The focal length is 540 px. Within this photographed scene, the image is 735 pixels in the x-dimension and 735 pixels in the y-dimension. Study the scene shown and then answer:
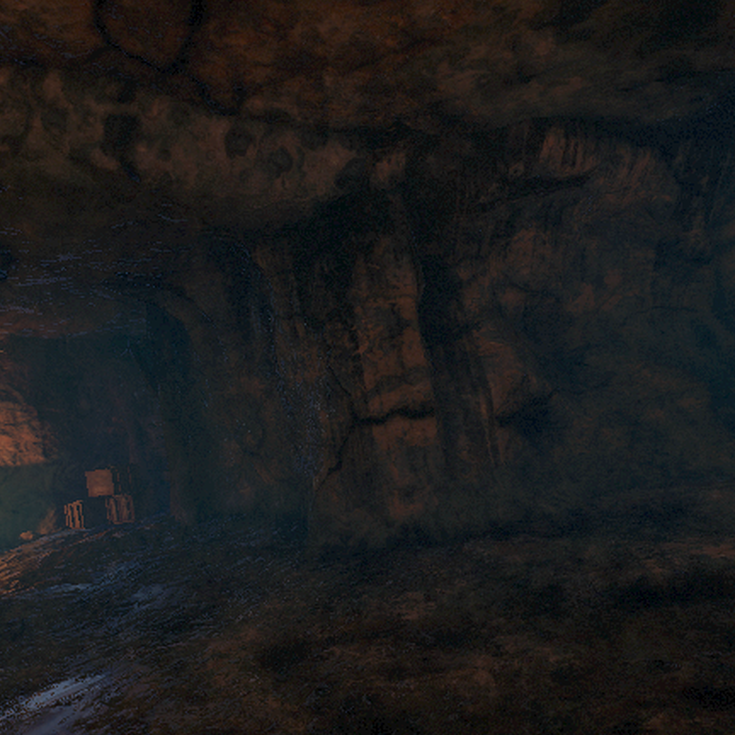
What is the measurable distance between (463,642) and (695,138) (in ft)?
26.5

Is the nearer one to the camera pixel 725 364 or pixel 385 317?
pixel 385 317

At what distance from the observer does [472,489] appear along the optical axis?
283 inches

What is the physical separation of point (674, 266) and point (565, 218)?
2.52m

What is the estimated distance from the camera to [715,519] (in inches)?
234

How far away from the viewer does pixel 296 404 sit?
27.3ft

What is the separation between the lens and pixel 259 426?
31.2 feet

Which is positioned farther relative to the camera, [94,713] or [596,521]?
[596,521]

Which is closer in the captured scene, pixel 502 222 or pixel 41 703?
pixel 41 703

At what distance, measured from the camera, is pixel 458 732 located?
3.03 metres

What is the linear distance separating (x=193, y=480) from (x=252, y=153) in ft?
26.0

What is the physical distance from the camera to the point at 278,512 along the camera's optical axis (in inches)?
388

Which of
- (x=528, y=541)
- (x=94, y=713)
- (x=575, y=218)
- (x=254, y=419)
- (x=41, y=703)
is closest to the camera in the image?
(x=94, y=713)

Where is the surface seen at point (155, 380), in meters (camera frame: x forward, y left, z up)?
(11.57, 4.43, -0.28)

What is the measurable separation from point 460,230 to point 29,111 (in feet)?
17.3

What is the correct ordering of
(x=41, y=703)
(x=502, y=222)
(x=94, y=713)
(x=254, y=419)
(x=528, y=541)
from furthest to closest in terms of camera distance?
(x=254, y=419) → (x=502, y=222) → (x=528, y=541) → (x=41, y=703) → (x=94, y=713)

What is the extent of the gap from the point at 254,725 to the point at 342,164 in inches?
232

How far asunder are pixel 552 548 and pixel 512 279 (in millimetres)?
4615

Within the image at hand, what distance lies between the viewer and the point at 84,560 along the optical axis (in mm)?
9487

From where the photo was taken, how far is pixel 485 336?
315 inches

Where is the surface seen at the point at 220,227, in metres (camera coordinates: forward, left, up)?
(7.40, 1.97, 1.88)

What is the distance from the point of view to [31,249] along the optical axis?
23.1 feet

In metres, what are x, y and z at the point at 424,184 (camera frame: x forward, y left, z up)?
(7.37, -0.78, 2.47)
